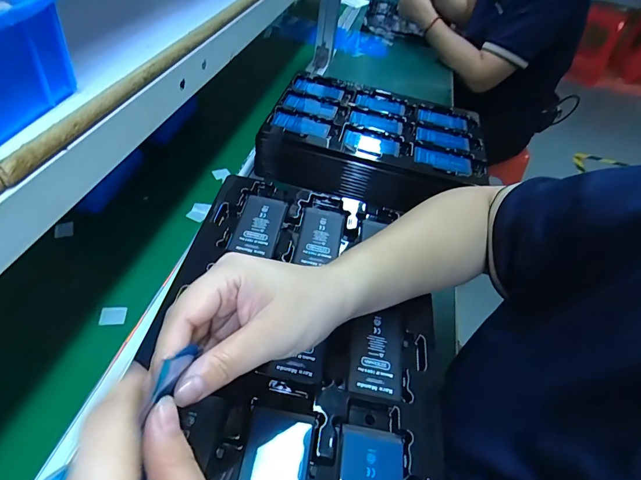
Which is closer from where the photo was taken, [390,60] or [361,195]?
[361,195]

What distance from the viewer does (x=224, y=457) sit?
0.26 m

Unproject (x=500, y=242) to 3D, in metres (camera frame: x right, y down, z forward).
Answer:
(0.147, 0.002, 0.321)

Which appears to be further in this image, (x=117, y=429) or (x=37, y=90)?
(x=37, y=90)

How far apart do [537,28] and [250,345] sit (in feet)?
3.43

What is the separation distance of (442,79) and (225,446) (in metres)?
0.98

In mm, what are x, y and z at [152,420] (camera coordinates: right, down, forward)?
(-71, 76, 166)

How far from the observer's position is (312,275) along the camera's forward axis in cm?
24.5

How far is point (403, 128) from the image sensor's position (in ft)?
2.06

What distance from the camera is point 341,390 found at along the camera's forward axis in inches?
11.39

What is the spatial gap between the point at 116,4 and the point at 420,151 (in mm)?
693

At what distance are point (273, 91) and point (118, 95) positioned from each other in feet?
2.78

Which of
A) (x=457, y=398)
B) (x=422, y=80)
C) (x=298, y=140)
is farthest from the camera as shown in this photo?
(x=422, y=80)

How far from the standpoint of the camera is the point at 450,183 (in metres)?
0.54

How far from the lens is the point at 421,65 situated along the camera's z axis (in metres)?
1.02

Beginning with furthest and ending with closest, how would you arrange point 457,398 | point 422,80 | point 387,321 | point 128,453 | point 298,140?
point 422,80 > point 298,140 > point 387,321 > point 457,398 > point 128,453

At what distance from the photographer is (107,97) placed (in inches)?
10.89

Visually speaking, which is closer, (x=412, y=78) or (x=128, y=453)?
(x=128, y=453)

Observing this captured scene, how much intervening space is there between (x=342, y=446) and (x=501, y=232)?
0.678 ft

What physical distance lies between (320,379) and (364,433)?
0.159ft

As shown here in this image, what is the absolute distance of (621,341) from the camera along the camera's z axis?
0.656 feet

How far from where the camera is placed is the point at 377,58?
3.298 ft

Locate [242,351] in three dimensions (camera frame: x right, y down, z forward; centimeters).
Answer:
(-4.2, 6.0, 20.9)
